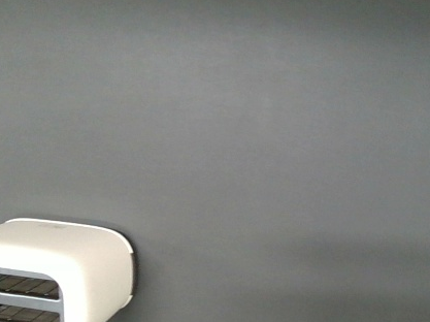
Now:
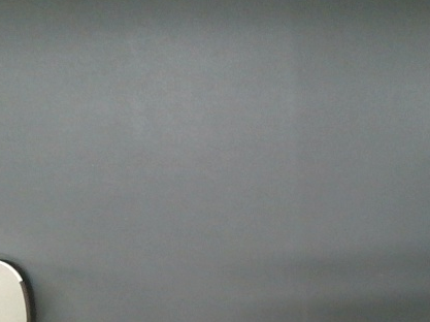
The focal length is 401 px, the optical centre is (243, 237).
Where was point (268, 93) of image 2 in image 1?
[397, 105]
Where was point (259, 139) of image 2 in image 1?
[380, 149]
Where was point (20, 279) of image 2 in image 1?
[131, 251]
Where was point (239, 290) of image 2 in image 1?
[334, 290]
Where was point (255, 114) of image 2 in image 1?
[380, 123]
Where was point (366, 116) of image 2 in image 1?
out of view
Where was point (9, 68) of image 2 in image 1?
[150, 52]
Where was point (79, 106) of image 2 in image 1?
[210, 96]
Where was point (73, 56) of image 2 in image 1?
[212, 47]
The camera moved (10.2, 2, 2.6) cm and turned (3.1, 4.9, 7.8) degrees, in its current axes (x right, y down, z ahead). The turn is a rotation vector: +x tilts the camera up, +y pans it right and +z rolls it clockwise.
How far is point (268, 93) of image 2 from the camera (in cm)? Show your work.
Match in image 1: (397, 105)
Lens distortion: small
Without the rotation = (397, 105) rotated by (-3.1, -4.9, -7.8) degrees = (340, 115)
Disparity in x = 340 - 268 = 72 px
Pixels from centre = 340 - 243 = 97 px
Depth = (focal length * move right - pixels from centre * move ahead) / disparity = (401 * 10.2 - 97 * 2.6) / 72 = (4090.2 - 252.2) / 72 = 3838 / 72 = 53.3 cm
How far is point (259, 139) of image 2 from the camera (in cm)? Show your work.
Match in image 1: (380, 149)
Lens distortion: small
Without the rotation = (380, 149) rotated by (-3.1, -4.9, -7.8) degrees = (330, 158)
Disparity in x = 330 - 259 = 71 px
Pixels from centre = 330 - 243 = 87 px
Depth = (focal length * move right - pixels from centre * move ahead) / disparity = (401 * 10.2 - 87 * 2.6) / 71 = (4090.2 - 226.2) / 71 = 3864 / 71 = 54.4 cm
